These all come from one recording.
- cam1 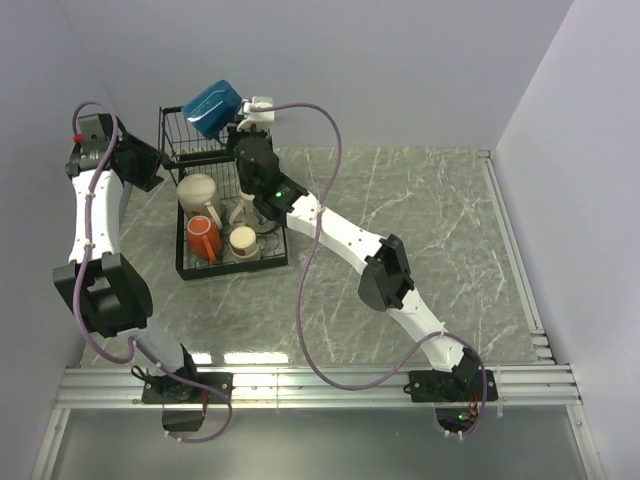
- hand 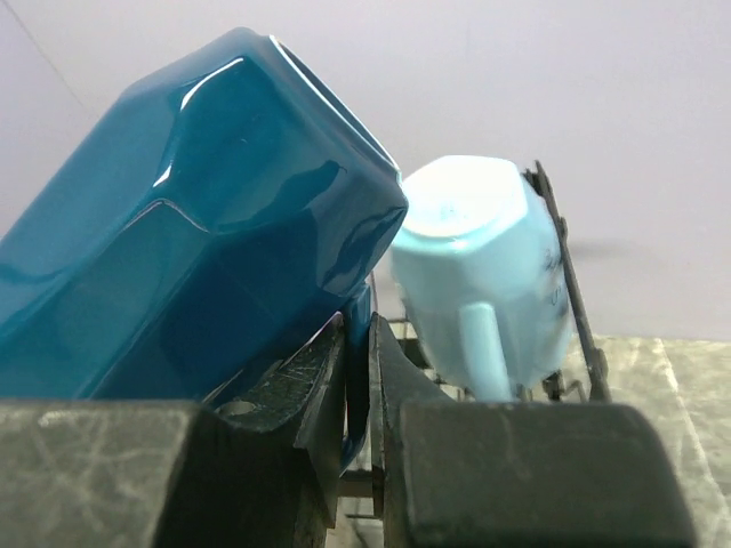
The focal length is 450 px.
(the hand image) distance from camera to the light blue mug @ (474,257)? 17.1cm
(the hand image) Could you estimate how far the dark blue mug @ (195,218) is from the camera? 9.1cm
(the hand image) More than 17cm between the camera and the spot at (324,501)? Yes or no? No
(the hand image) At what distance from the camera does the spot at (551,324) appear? 19.8cm
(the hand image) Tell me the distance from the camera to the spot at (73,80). 44.4cm
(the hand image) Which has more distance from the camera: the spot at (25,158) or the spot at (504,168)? The spot at (25,158)
